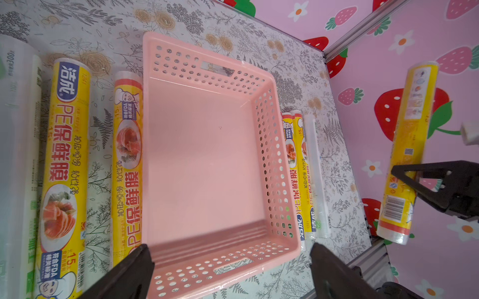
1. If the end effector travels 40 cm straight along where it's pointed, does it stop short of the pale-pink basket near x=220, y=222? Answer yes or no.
No
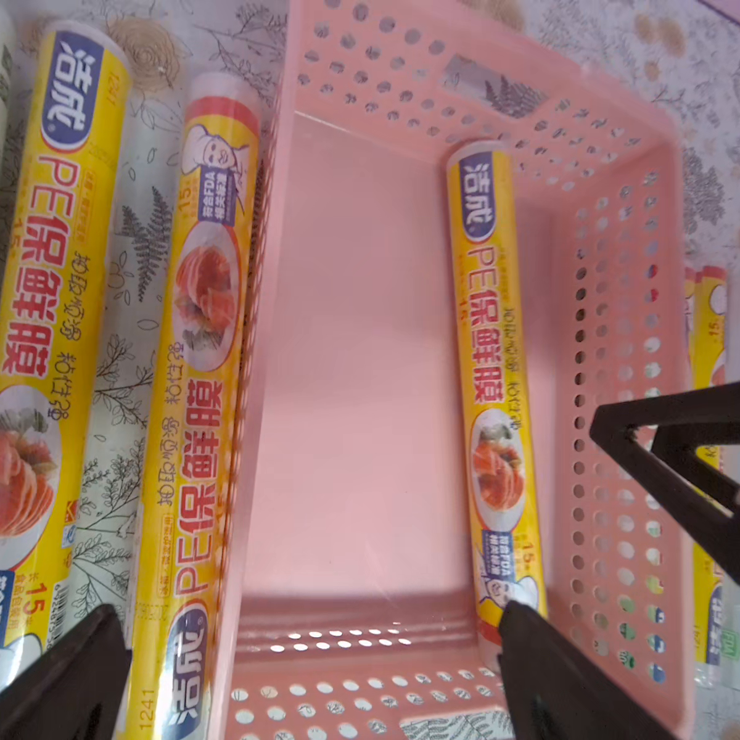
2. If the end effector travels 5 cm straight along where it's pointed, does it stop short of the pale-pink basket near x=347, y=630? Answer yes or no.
Yes
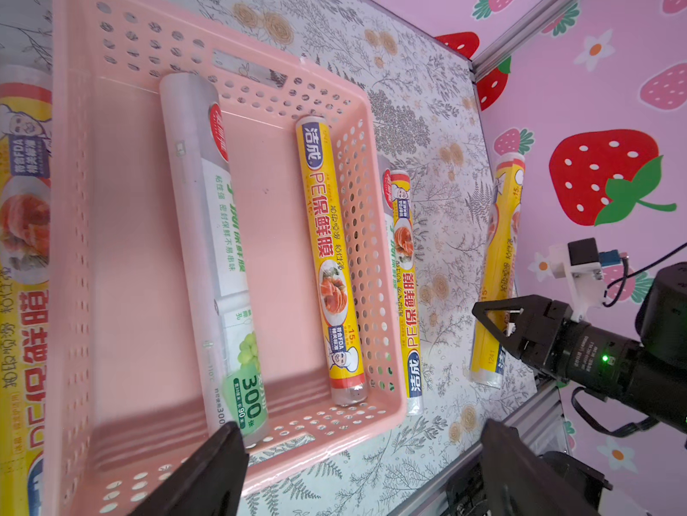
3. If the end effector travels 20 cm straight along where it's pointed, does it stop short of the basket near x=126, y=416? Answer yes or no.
No
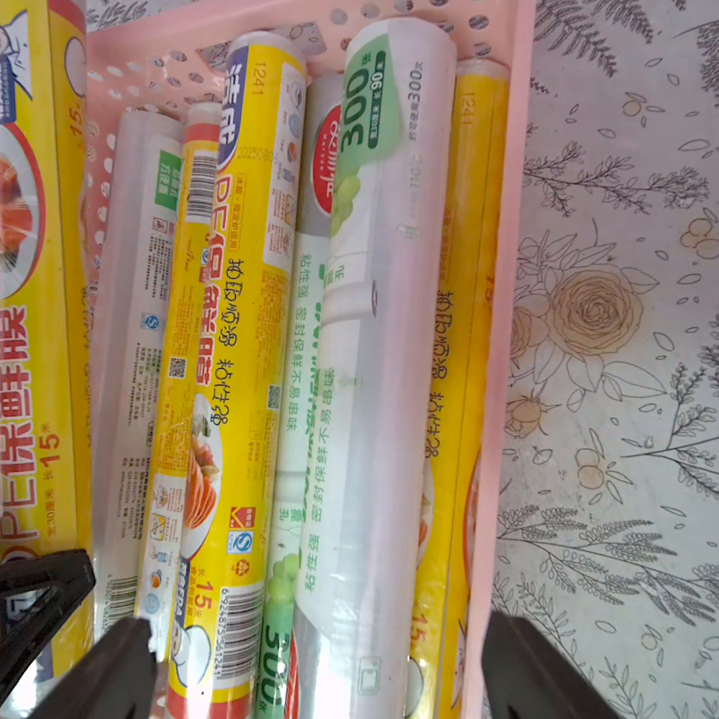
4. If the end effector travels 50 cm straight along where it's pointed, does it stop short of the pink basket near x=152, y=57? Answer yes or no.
No
